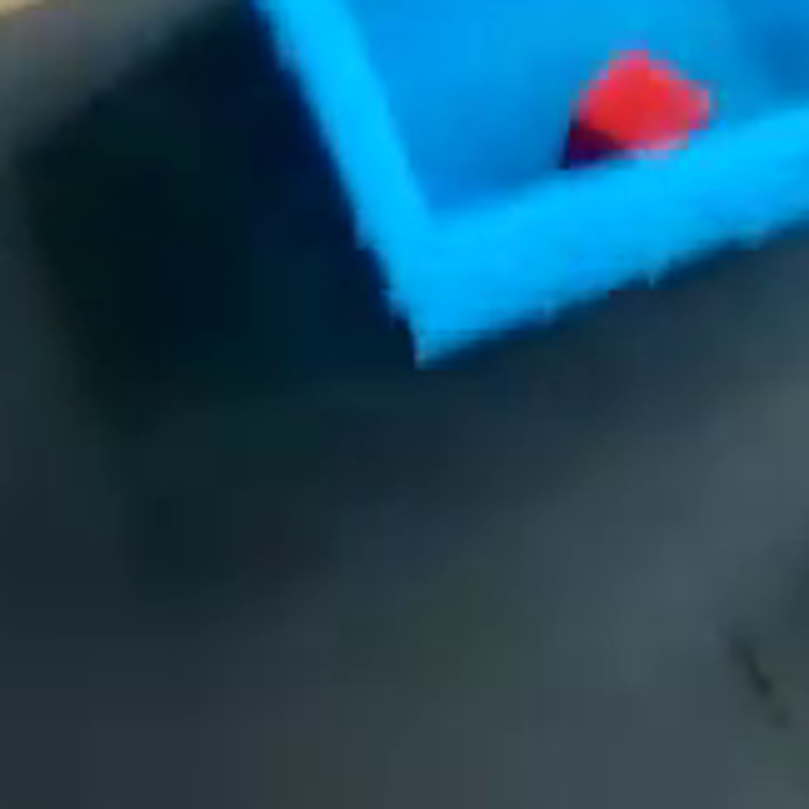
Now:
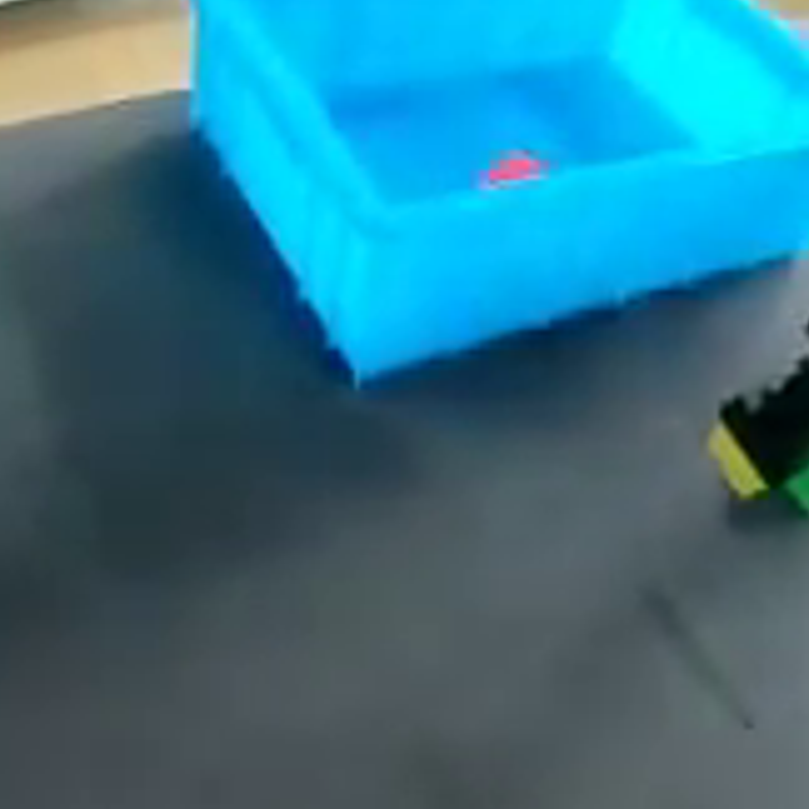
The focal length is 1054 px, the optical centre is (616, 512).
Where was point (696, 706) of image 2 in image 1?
[763, 737]
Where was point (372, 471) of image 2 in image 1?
[448, 448]
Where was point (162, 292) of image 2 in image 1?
[227, 212]
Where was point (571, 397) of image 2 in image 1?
[681, 349]
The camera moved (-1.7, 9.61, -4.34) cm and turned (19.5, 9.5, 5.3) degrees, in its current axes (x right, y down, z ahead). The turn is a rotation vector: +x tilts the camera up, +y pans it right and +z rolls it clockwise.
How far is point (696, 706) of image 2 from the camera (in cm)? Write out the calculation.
Match in image 1: (763, 737)
Lens distortion: small
With the camera's turn undone = (763, 737) rotated by (-19.5, -9.5, -5.3) degrees = (635, 1145)
Parallax in y = 1145 - 706 = 439 px
Pixels from centre = 1145 - 512 = 633 px
Depth = (focal length * move down - pixels from centre * move ahead) / parallax = (1054 * 9.61 - 633 * (-4.34)) / 439 = (10128.94 - (-2747.22)) / 439 = 12876.16 / 439 = 29.3 cm
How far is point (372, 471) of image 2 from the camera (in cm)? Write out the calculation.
Match in image 1: (448, 448)
Lens distortion: small
With the camera's turn undone = (448, 448) rotated by (-19.5, -9.5, -5.3) degrees = (261, 847)
Parallax in y = 847 - 471 = 376 px
Pixels from centre = 847 - 512 = 335 px
Depth = (focal length * move down - pixels from centre * move ahead) / parallax = (1054 * 9.61 - 335 * (-4.34)) / 376 = (10128.94 - (-1453.9)) / 376 = 11582.84 / 376 = 30.8 cm
